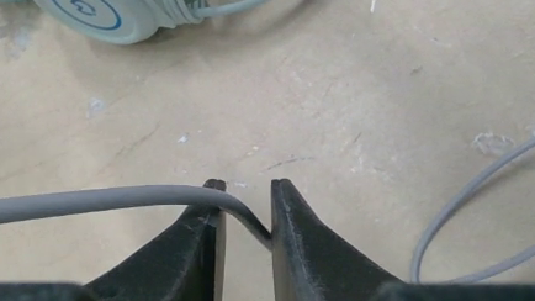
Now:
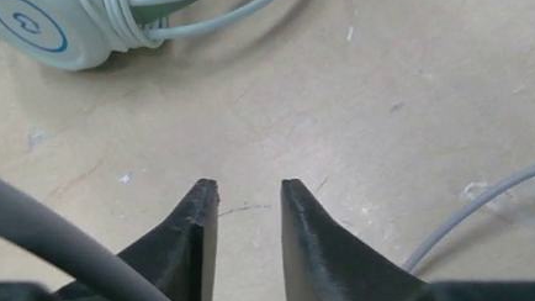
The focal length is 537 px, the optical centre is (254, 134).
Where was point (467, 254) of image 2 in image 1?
[477, 191]
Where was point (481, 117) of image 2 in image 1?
[487, 78]
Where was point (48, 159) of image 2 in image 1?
[109, 124]
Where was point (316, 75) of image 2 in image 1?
[344, 44]
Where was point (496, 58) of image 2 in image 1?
[499, 26]
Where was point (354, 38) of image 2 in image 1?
[376, 10]
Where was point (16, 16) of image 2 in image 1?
[74, 2]
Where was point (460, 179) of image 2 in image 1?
[470, 131]
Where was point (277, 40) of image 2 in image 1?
[308, 11]
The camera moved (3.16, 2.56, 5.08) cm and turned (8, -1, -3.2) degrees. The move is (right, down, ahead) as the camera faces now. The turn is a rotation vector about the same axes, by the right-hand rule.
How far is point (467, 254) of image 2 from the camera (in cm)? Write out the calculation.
In image 1: (477, 191)
Lens distortion: small
With the camera's turn undone = (477, 191) rotated by (-8, 1, 3.2) degrees = (488, 282)
Parallax in y = 282 - 254 = 28 px
Pixels from centre = 282 - 134 = 148 px
Depth = (focal length · move down - pixels from centre · move ahead) / parallax = (537 · 2.56 - 148 · 5.08) / 28 = (1374.72 - 751.84) / 28 = 622.88 / 28 = 22.2 cm
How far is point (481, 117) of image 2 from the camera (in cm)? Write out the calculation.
In image 1: (487, 78)
Lens distortion: small
With the camera's turn undone = (487, 78) rotated by (-8, 1, 3.2) degrees = (498, 166)
Parallax in y = 166 - 117 = 49 px
Pixels from centre = 166 - 134 = 32 px
Depth = (focal length · move down - pixels from centre · move ahead) / parallax = (537 · 2.56 - 32 · 5.08) / 49 = (1374.72 - 162.56) / 49 = 1212.16 / 49 = 24.7 cm
